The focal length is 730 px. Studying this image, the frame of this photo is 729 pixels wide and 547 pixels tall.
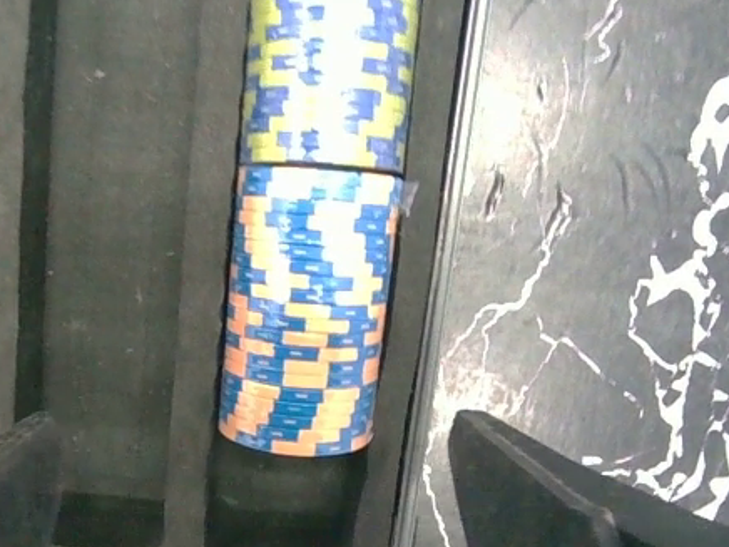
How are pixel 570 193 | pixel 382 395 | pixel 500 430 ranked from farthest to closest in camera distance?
pixel 570 193 > pixel 382 395 > pixel 500 430

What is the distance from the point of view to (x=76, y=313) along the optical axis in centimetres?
19.5

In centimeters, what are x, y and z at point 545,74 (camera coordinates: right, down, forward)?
(5.4, -6.0, 23.5)

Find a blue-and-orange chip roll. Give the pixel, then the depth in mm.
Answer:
(310, 316), 166 mm

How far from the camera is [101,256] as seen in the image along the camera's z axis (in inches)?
7.64

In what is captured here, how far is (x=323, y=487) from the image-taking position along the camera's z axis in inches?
8.28

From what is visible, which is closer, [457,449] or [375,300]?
[457,449]

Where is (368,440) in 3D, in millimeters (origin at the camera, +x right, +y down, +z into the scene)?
(1, 43, 184)

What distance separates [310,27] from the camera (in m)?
0.160

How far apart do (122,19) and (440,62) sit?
83 millimetres

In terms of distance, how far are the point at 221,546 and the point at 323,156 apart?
0.360ft

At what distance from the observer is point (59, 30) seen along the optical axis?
7.35 inches

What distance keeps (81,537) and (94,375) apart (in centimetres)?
4.5

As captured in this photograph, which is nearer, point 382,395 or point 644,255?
point 382,395

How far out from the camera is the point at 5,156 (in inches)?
6.64

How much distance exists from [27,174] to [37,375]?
0.057m

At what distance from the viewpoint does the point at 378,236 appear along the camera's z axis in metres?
0.170

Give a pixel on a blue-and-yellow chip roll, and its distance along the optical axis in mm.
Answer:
[335,40], 160 mm

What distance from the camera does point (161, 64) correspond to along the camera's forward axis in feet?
0.625
